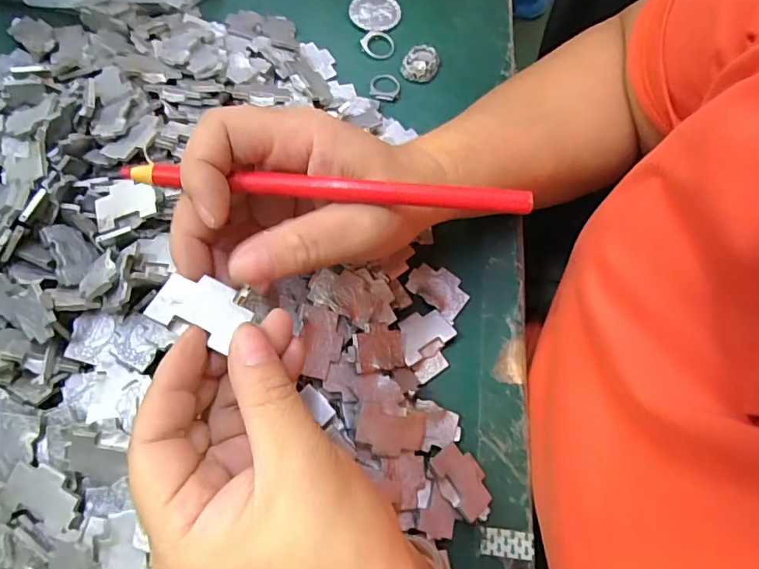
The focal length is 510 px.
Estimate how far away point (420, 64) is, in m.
0.35
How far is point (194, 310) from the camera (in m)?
0.19
